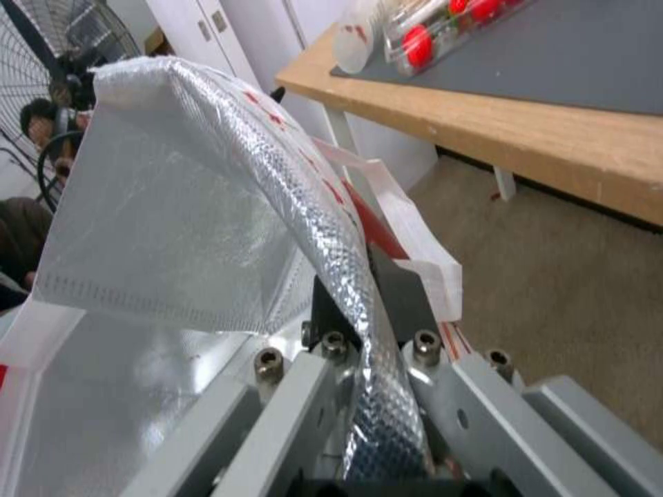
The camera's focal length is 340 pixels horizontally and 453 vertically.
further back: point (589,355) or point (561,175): point (589,355)
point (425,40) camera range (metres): 0.362
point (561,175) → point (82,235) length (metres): 0.311
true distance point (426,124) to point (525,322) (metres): 0.812
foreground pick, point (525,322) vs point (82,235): point (82,235)
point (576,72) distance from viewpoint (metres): 0.230
